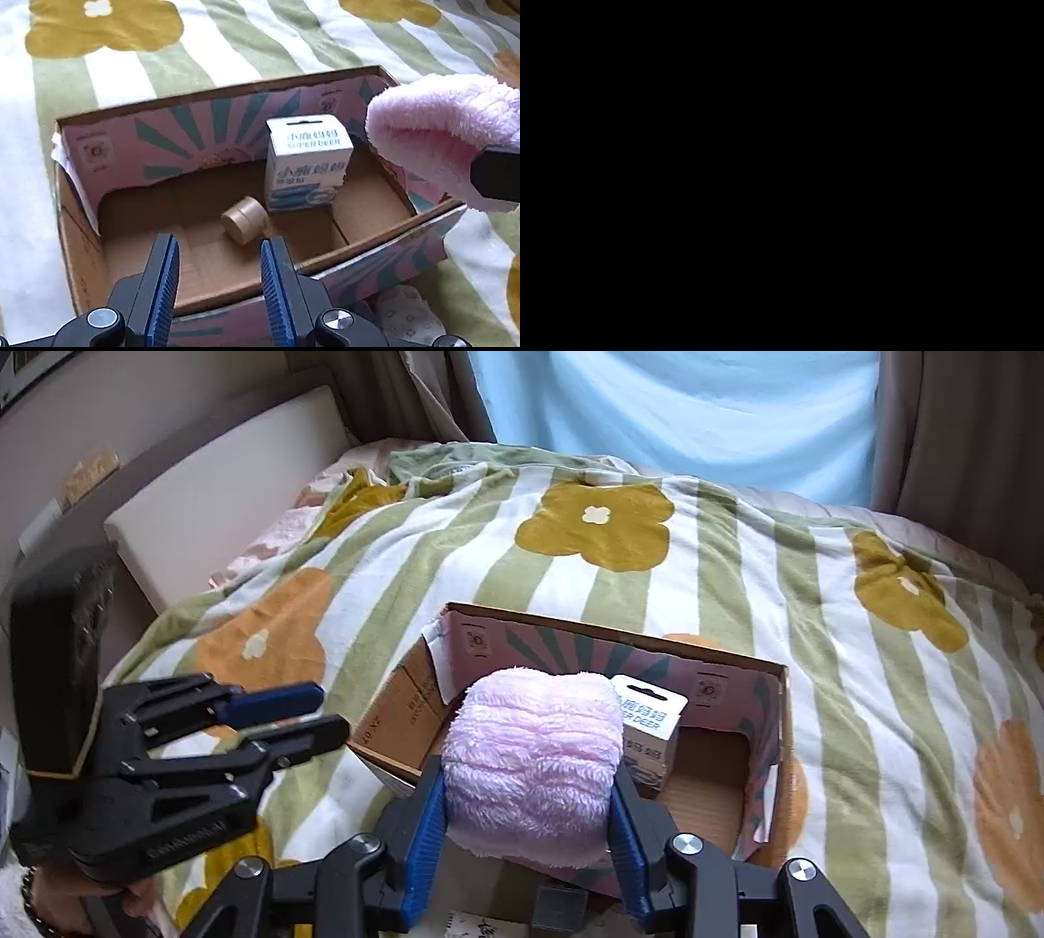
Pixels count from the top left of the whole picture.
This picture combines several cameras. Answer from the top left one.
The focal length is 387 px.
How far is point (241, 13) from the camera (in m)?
0.616
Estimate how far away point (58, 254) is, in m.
0.306
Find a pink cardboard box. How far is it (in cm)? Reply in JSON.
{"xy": [376, 268], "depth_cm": 27.0}
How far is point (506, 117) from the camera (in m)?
0.113
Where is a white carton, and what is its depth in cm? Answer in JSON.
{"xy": [307, 164], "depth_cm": 30.9}
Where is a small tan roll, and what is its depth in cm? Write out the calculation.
Location: (243, 219)
Edge pixels: (224, 230), (267, 212)
Size in the image = √((267 - 224)² + (230 - 212)²) = 47 px
True size ≈ 4.1 cm
Depth = focal length · true size / size in the image = 387 · 4.1 / 47 = 33.8 cm
